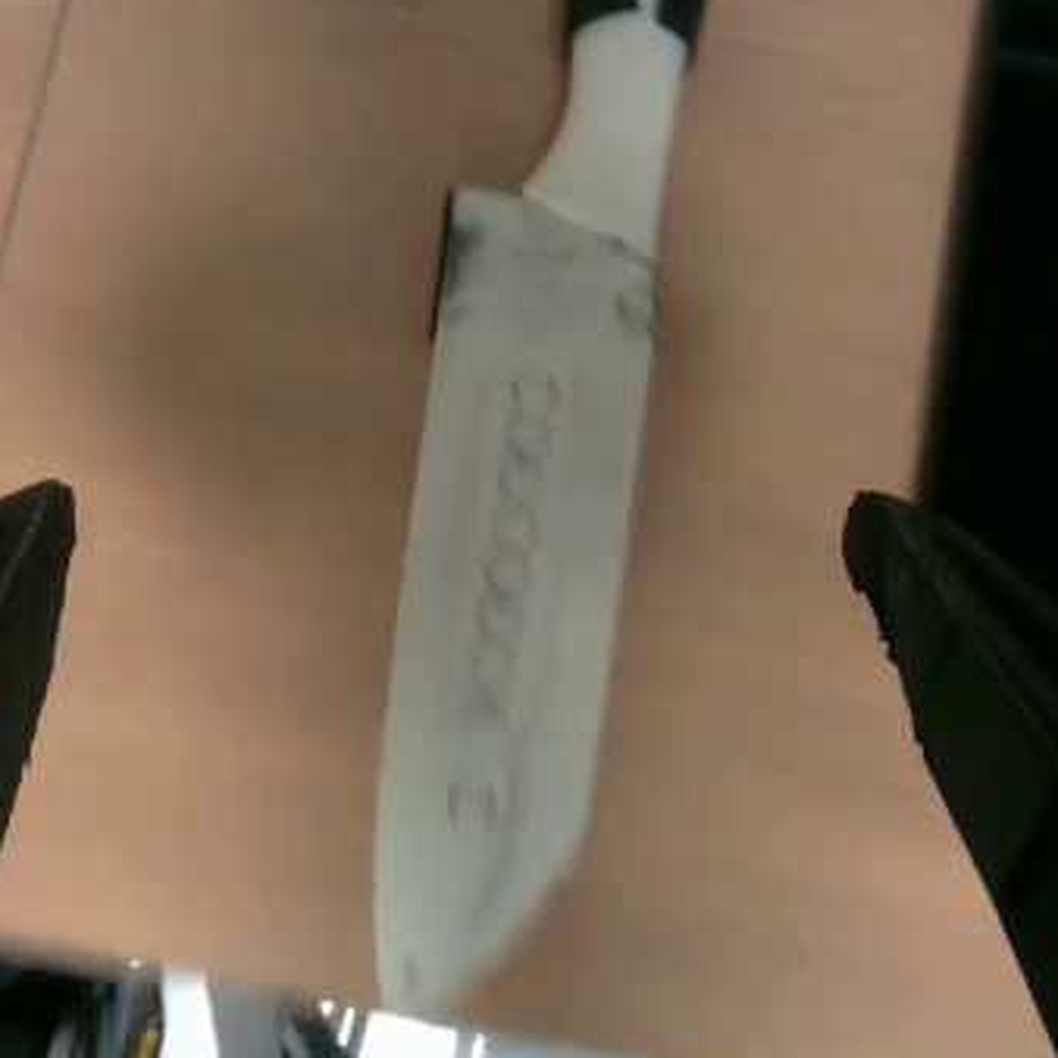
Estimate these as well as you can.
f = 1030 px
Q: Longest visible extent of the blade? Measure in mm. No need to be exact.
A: 147 mm
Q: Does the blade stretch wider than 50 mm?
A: no
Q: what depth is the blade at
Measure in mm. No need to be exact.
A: 191 mm
